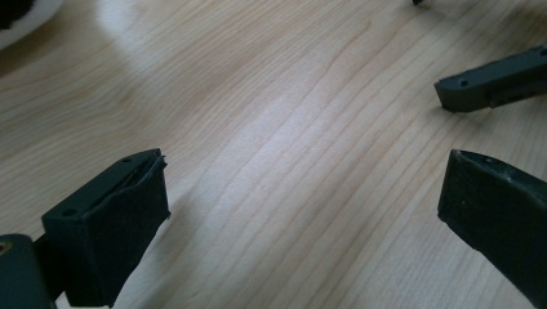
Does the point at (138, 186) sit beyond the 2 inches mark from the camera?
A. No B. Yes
B
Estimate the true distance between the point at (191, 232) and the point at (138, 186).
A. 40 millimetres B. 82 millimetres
A
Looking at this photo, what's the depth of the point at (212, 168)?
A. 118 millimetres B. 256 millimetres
A
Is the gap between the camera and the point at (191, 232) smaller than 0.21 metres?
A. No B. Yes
B
